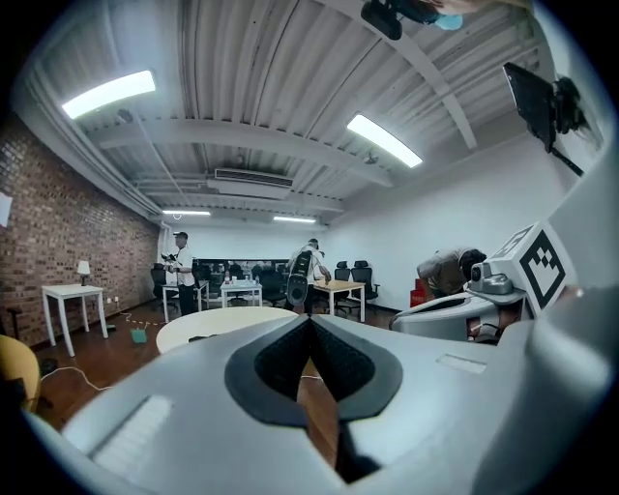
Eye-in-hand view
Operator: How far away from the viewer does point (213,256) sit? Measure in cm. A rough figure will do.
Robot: 420
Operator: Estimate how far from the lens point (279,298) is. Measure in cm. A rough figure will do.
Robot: 307
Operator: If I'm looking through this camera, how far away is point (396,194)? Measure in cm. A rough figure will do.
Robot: 280
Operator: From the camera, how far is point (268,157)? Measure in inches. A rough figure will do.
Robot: 89
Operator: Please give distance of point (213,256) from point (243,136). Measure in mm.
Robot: 3925
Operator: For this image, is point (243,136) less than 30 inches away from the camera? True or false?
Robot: False.
